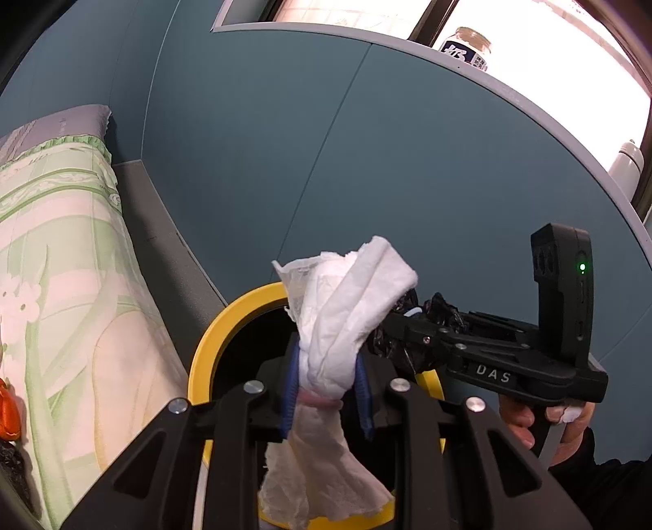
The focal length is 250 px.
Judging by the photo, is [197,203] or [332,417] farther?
[197,203]

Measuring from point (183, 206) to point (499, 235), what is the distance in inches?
40.49

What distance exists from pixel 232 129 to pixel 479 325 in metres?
0.663

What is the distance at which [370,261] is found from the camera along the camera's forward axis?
0.106 metres

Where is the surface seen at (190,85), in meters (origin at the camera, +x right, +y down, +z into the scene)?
(-0.491, -0.694, 0.606)

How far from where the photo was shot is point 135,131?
1.025 m

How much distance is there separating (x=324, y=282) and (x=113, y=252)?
0.317 metres

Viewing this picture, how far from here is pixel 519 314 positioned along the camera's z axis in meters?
0.285

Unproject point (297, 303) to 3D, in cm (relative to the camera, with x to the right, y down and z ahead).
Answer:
(-1.4, 1.3, 12.2)

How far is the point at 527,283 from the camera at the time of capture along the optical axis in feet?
0.880

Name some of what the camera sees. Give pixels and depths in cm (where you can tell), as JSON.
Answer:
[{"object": "white bottle", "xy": [626, 163]}, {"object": "white tissue wad", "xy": [346, 294], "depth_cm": 10.5}, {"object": "jar", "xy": [467, 45]}]

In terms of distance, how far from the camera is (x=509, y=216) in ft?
0.849

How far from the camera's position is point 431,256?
35.4 centimetres

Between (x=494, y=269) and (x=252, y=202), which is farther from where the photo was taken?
(x=252, y=202)

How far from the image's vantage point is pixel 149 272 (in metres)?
0.780

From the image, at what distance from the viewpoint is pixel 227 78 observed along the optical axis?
0.482 meters

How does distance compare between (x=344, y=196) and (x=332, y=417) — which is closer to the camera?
(x=332, y=417)

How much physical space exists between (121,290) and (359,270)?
0.280 meters
